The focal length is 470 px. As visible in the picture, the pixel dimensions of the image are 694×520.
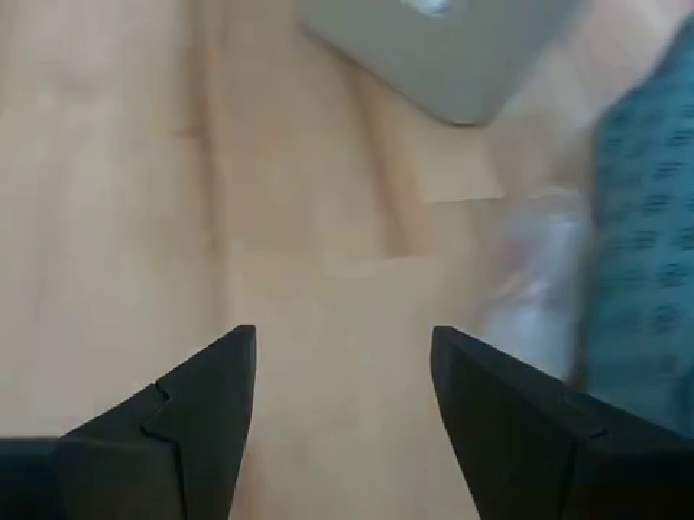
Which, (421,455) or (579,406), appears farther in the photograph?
(421,455)

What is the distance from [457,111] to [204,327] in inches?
6.16

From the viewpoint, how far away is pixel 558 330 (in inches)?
6.57

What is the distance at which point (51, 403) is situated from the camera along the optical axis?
0.152 m

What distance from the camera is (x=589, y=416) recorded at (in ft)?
0.219

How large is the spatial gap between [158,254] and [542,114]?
8.14 inches

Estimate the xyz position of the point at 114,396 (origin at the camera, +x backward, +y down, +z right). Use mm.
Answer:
(-158, 48, -81)

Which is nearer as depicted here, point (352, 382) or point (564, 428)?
point (564, 428)

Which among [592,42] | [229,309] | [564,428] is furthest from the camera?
[592,42]

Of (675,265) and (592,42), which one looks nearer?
(675,265)

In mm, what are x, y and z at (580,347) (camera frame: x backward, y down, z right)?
(-175, 31, 83)

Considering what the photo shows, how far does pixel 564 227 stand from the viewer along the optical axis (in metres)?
0.178

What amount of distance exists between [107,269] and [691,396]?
19.2 centimetres

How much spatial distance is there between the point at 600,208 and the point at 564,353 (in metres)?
0.064

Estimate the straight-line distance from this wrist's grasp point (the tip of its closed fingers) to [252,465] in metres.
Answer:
0.078

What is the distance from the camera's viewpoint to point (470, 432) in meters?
0.089

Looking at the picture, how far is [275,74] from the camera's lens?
23.5 centimetres

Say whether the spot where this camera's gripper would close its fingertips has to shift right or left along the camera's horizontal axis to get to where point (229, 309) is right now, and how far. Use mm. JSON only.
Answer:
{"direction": "left", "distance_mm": 47}

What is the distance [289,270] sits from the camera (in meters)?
0.191

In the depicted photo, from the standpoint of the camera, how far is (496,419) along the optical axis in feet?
0.259

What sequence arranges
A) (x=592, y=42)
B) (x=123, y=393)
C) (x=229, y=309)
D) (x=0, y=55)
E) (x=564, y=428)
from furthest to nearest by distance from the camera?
(x=592, y=42)
(x=0, y=55)
(x=229, y=309)
(x=123, y=393)
(x=564, y=428)

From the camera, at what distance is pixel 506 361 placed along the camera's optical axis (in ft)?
0.283

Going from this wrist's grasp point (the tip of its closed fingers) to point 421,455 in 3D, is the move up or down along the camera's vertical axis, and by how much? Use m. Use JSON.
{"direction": "down", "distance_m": 0.051}

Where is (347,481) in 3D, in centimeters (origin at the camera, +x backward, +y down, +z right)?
(-16.2, 7.6, 0.0)

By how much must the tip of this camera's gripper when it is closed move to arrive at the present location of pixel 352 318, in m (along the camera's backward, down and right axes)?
(-0.078, 0.004, 0.000)

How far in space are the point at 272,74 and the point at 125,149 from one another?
0.270ft

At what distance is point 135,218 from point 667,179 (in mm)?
202
